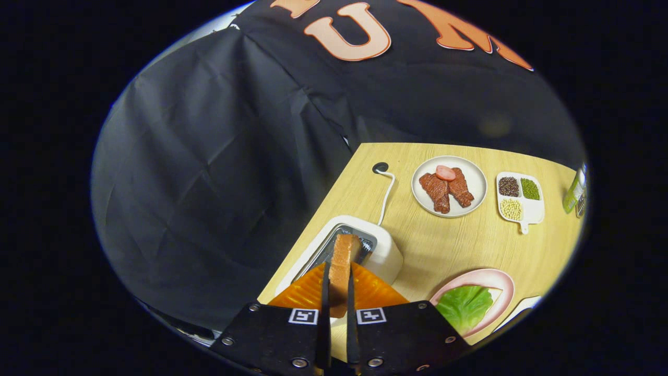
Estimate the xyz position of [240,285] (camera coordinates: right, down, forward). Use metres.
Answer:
(-0.534, 0.566, 0.689)

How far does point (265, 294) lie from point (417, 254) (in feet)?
1.535

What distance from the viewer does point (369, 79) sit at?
1.802 ft

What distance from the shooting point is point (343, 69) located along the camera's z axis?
563 mm

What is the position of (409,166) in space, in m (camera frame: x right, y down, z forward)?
(0.224, -0.105, 0.512)

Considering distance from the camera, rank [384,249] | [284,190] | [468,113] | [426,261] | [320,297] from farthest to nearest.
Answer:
1. [284,190]
2. [468,113]
3. [426,261]
4. [384,249]
5. [320,297]

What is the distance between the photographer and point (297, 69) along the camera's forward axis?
0.632m

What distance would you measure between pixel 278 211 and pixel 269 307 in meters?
0.865

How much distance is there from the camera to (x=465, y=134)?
0.488 metres

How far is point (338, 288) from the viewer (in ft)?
0.349

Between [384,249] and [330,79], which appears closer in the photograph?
[384,249]

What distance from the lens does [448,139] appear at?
0.568 m

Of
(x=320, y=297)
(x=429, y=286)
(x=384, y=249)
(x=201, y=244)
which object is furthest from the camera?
(x=201, y=244)

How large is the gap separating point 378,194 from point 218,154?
26.84 inches

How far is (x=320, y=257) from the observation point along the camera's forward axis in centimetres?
25.0

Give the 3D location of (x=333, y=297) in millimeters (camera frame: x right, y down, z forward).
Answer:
(-4, 85, 103)

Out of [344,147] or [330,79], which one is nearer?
[330,79]

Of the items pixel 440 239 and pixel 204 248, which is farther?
pixel 204 248

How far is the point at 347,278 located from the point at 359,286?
15 mm

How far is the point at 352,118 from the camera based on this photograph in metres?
0.877

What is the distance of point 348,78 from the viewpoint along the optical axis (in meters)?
0.611

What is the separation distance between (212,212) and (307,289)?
742mm

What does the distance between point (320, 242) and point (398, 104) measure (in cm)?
67.6
